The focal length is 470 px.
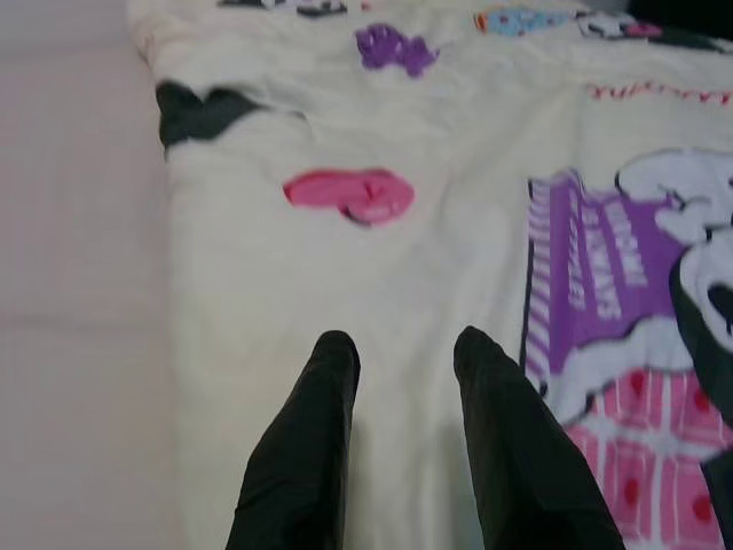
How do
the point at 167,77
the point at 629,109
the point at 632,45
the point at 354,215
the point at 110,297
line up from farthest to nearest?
the point at 632,45, the point at 167,77, the point at 629,109, the point at 110,297, the point at 354,215

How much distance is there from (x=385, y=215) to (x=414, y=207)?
17mm

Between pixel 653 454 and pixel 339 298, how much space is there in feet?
0.44

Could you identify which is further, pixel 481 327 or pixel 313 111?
pixel 313 111

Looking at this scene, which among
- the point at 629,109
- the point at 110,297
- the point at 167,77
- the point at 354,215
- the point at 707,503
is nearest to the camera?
the point at 707,503

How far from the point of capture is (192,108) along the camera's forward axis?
1.226 ft

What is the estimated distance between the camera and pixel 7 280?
30.8 cm

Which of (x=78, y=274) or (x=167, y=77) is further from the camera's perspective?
(x=167, y=77)

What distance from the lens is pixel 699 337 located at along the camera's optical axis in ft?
0.63

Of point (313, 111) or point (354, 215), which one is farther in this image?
point (313, 111)

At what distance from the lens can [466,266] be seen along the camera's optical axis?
21.6 cm

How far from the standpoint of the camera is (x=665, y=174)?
0.26 metres

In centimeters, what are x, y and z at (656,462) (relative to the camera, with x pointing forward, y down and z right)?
(17.0, 6.8, 10.2)

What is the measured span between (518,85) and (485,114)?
0.09 m

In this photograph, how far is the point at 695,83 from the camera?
0.39 metres

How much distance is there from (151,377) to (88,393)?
32mm

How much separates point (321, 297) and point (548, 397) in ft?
0.33

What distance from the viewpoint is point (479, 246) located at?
0.23 m

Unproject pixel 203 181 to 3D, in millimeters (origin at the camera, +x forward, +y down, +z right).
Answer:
(281, -56, -103)

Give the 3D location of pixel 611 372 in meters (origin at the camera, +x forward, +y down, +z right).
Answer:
(0.182, 0.038, 0.092)

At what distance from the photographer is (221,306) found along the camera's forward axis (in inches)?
8.23

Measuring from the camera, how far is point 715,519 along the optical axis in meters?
0.17

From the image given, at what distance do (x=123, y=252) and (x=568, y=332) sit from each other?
11.32 inches
